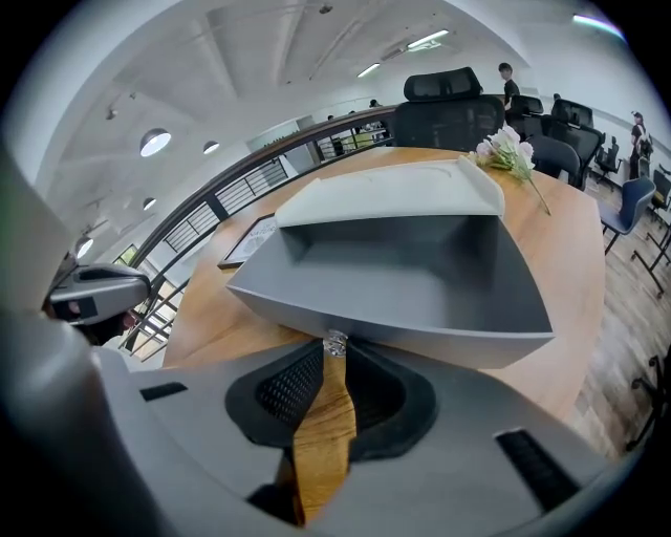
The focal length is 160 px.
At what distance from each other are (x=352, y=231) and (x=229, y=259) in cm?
30.2

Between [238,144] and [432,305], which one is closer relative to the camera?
[432,305]

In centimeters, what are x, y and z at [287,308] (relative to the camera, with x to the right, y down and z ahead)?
(-3.8, 3.5, 11.6)

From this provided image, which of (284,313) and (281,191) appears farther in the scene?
(281,191)

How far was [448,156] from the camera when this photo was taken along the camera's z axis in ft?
1.325

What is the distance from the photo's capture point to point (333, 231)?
216 millimetres

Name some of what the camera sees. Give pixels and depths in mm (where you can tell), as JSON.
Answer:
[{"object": "small silvery knob", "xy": [333, 343]}, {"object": "drawer", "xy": [398, 278], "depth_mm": 147}]

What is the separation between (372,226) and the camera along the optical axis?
18.9 cm

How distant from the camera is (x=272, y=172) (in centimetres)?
522.1

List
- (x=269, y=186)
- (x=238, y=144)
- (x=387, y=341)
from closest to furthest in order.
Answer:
(x=387, y=341)
(x=238, y=144)
(x=269, y=186)

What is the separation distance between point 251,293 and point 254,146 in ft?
22.538

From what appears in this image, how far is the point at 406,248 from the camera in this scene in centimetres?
17.1

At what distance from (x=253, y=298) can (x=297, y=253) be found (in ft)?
0.324

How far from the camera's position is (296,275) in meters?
0.199

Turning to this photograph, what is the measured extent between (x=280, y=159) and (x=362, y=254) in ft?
20.670

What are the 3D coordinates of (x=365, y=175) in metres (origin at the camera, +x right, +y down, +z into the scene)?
(0.042, -0.131, 0.217)

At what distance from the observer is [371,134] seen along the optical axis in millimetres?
2855

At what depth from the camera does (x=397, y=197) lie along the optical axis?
0.142m
